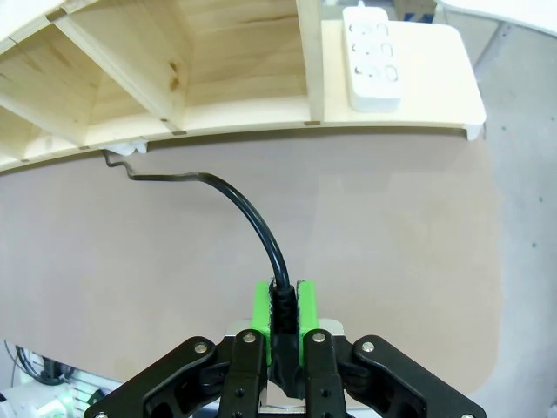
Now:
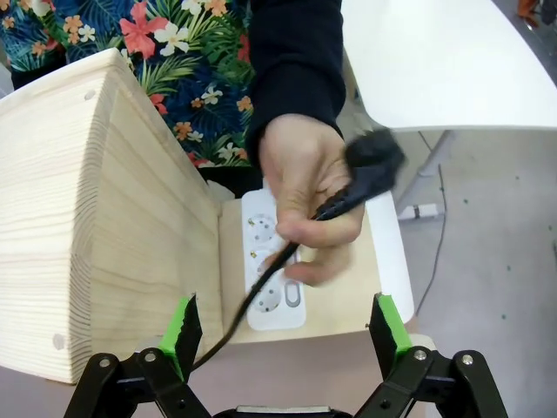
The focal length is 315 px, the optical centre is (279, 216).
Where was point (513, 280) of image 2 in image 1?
[543, 212]
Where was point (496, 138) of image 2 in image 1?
[533, 80]
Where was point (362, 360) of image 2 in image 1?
[441, 164]
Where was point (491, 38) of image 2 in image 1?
out of view
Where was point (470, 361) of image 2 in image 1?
on the gripper
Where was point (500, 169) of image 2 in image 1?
[536, 107]
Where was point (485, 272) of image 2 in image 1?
[518, 197]
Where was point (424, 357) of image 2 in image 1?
on the gripper
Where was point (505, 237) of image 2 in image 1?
[538, 169]
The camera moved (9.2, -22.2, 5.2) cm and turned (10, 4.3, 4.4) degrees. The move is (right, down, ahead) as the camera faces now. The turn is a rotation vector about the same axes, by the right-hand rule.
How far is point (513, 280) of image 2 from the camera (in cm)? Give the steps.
In image 1: (543, 212)
Lens distortion: too large to triangulate
Depth ≈ 122.2 cm
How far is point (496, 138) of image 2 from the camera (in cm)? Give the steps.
In image 1: (533, 80)
Lens distortion: too large to triangulate
Depth ≈ 148.7 cm
